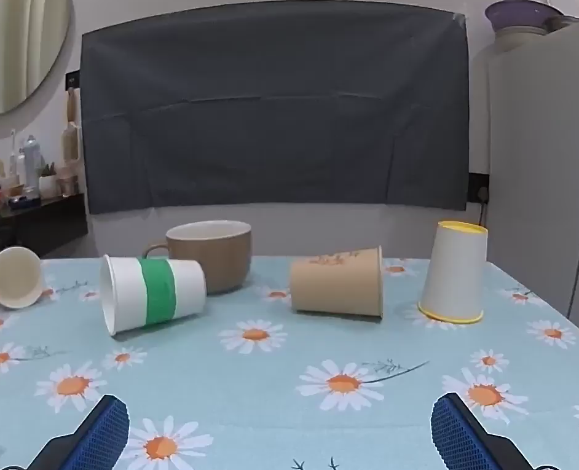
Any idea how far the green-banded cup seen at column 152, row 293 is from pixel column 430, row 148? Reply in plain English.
I'd say 0.926 m.
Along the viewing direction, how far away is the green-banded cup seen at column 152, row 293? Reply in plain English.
Looks like 0.310 m.
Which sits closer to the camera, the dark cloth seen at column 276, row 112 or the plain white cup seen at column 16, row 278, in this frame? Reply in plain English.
It's the plain white cup.
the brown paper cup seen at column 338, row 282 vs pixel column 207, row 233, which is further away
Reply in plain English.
Pixel column 207, row 233 is farther.
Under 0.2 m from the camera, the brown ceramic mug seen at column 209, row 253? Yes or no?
No.
